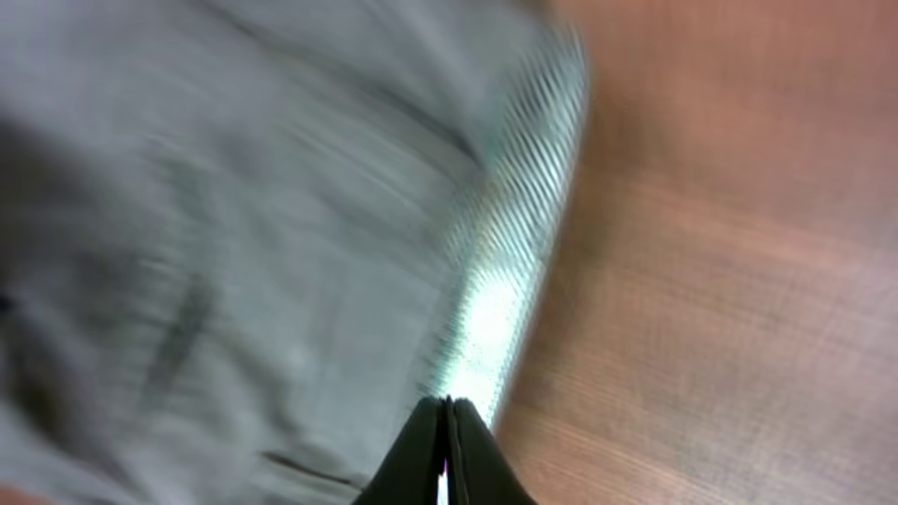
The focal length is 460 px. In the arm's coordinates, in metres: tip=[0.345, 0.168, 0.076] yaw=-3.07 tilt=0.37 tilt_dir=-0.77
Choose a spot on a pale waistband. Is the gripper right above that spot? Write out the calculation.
Pale waistband: at (505, 282)
Going straight down, the gripper lands at: (500, 308)
Error right in the picture: about 0.003 m
Error up in the picture: about 0.011 m
Picture right, in the arm's axes = (cos(yaw), sin(yaw)) = (cos(-3.07), sin(-3.07)) = (-0.997, -0.072)
Picture up, in the arm's axes = (-sin(yaw), cos(yaw)) = (0.072, -0.997)
Move = error right * picture right + error up * picture up = 0.003 * (-0.997, -0.072) + 0.011 * (0.072, -0.997) = (-0.002, -0.011) m
New position = tip + move = (0.345, 0.168) + (-0.002, -0.011) = (0.343, 0.157) m
Distance to move = sqrt((-0.002)^2 + (-0.011)^2) = 0.011 m
Lined up (within 0.02 m)? 0.011 < 0.02, so yes
